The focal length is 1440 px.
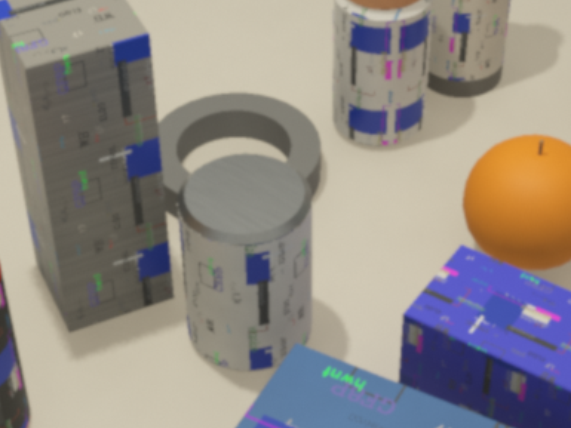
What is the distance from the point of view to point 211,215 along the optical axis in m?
0.77

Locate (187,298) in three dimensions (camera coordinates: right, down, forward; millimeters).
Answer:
(-56, 48, 822)

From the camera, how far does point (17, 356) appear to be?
769 mm

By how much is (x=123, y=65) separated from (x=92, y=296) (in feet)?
0.53

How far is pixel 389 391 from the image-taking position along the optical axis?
74.0 cm

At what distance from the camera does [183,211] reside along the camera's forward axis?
0.78m

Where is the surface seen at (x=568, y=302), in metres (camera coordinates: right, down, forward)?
(0.150, 0.047, 0.768)

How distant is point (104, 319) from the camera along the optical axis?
2.833ft

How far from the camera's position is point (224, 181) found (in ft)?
2.60

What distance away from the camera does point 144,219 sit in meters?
0.83

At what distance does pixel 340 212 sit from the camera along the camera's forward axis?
935 mm

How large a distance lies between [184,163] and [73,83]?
0.774 feet

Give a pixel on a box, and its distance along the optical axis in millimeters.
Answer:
(86,145), 773 millimeters

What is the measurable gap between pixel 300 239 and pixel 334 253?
0.424 feet

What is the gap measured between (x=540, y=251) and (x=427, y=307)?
0.12 metres

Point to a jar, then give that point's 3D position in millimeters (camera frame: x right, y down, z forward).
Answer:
(381,43), at (61, -108, 917)
